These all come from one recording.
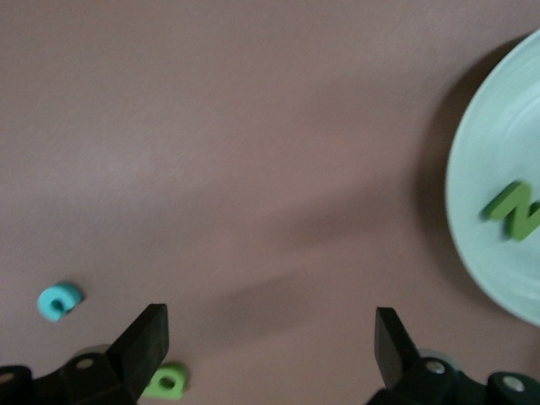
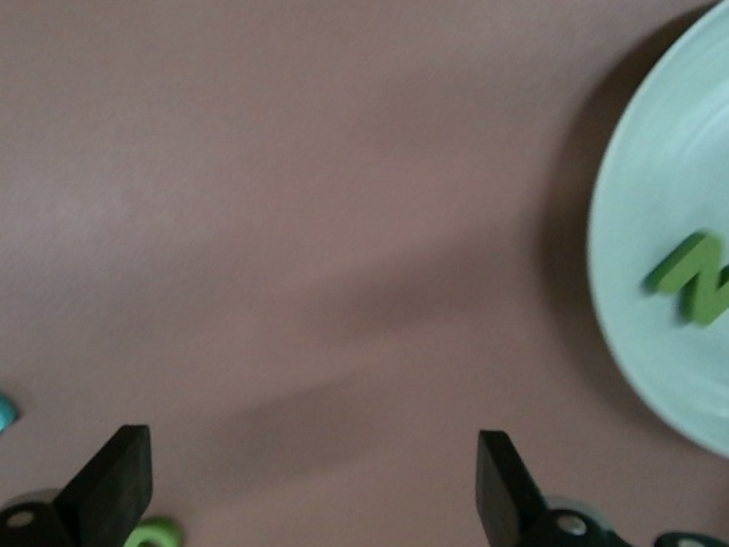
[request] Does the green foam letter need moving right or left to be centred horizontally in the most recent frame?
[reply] left
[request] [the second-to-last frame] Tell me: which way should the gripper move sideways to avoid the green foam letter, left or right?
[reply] left
